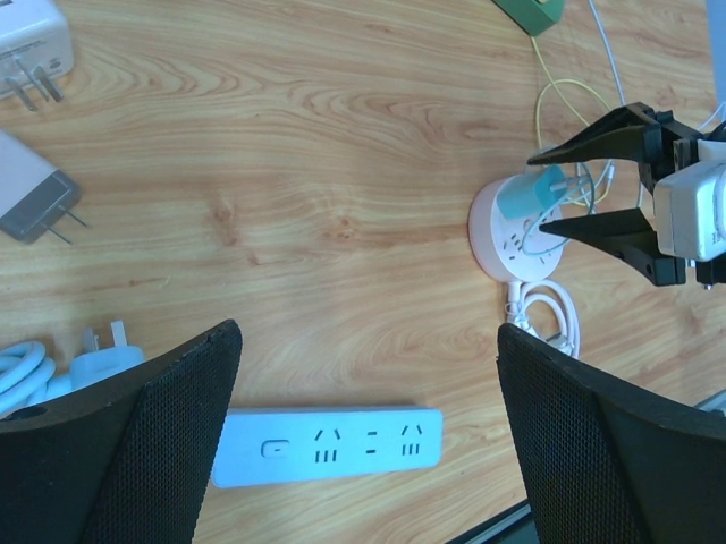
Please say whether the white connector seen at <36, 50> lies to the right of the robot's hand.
No
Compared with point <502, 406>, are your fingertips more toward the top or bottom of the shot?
The fingertips are nearer the top of the shot than point <502, 406>.
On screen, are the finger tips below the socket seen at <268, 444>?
No.
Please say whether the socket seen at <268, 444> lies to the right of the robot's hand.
No
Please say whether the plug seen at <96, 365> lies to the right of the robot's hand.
No
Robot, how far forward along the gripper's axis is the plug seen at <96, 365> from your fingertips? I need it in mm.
31 millimeters from the fingertips.
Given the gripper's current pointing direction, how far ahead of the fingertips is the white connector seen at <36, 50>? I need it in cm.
The white connector seen at <36, 50> is 14 centimeters ahead.
